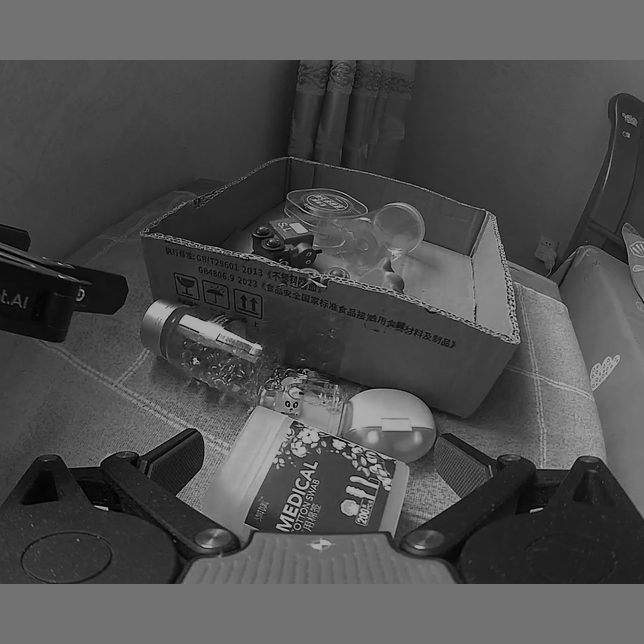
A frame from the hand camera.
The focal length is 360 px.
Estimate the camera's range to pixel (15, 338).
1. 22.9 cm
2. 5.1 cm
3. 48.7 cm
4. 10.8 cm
1. 22.9 cm
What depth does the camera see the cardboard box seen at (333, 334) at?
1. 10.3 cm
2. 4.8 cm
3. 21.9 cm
3. 21.9 cm
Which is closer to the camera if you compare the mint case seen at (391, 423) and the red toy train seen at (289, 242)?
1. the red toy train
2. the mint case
2. the mint case
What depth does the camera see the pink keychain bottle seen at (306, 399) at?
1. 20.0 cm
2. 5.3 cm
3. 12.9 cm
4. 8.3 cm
1. 20.0 cm
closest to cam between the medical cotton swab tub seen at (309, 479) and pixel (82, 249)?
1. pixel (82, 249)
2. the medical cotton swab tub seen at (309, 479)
2. the medical cotton swab tub seen at (309, 479)
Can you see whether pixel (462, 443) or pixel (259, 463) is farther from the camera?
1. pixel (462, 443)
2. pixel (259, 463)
2. pixel (259, 463)
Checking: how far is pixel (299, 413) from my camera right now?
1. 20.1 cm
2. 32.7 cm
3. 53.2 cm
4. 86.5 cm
1. 20.1 cm
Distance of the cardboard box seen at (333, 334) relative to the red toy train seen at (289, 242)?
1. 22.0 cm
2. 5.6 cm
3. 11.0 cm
3. 11.0 cm
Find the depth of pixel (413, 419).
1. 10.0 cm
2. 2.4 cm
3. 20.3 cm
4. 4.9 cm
3. 20.3 cm
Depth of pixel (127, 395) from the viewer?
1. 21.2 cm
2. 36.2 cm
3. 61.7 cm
1. 21.2 cm
